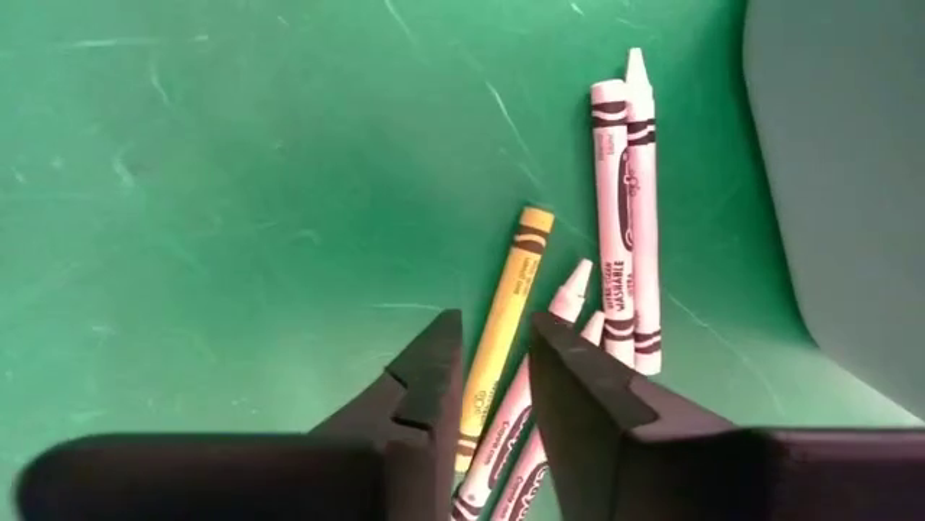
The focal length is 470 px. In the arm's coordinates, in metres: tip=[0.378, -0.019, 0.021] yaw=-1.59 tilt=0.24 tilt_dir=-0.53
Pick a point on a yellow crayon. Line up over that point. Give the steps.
Yellow crayon: pixel (528, 245)
Where the gripper would land: (486, 313)
Error right in the image ≈ 0.011 m
Error up in the image ≈ 0.019 m
Image right, in the arm's axes = (cos(yaw), sin(yaw)) = (cos(-1.59), sin(-1.59)) = (-0.019, -1.000)
Image up, in the arm's axes = (-sin(yaw), cos(yaw)) = (1.000, -0.019)
Move = error right · image right + error up · image up = 0.011 · (-0.019, -1.000) + 0.019 · (1.000, -0.019) = (0.019, -0.011) m
Target = tip + move = (0.378, -0.019) + (0.019, -0.011) = (0.397, -0.030) m
Distance to move = √(0.019² + (-0.011)²) = 0.022 m
Lined up before moving (within 0.02 m)? 0.022 ≥ 0.02, so no
